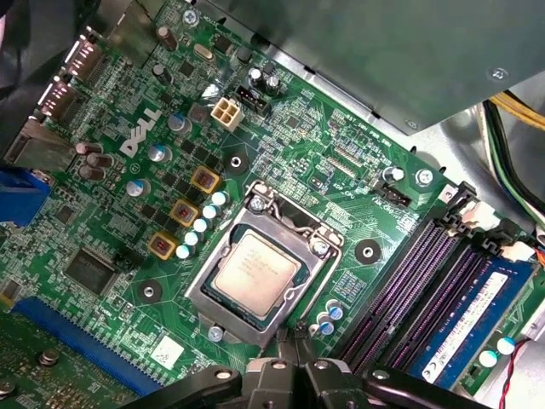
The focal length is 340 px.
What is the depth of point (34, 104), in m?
0.110
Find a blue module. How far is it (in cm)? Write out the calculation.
Location: (453, 348)
Endpoints: (455, 307), (490, 333)
Size in the image = sqrt((490 - 455)^2 + (333 - 307)^2) = 44 px
True size ≈ 1.9 cm
Depth = focal length * true size / size in the image = 340 * 1.9 / 44 = 14.7 cm
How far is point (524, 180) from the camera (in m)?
0.165
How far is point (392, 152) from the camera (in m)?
0.158
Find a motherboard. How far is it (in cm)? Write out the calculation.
Location: (224, 208)
Endpoints: (126, 362), (311, 85)
Size in the image = sqrt((311 - 126)^2 + (362 - 85)^2) = 333 px
True size ≈ 16.0 cm
Depth = focal length * true size / size in the image = 340 * 16.0 / 333 = 16.3 cm
